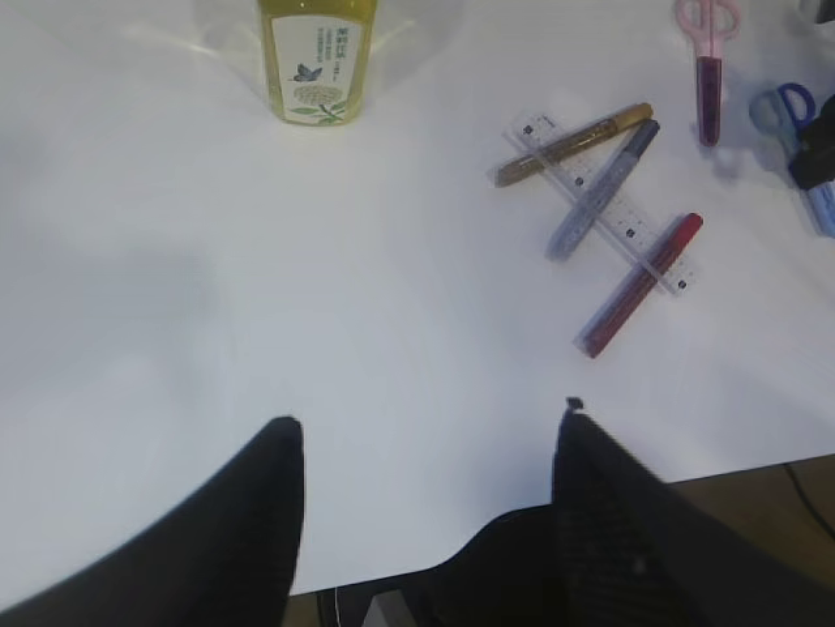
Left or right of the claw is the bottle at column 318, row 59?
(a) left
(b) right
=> (a) left
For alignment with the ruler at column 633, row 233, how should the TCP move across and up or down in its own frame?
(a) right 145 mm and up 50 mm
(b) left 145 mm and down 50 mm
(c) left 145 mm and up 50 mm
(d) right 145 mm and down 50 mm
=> (d) right 145 mm and down 50 mm
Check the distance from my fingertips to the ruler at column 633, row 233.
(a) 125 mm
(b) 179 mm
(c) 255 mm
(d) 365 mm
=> (d) 365 mm
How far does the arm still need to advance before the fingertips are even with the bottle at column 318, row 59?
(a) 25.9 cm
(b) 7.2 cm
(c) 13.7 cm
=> (a) 25.9 cm
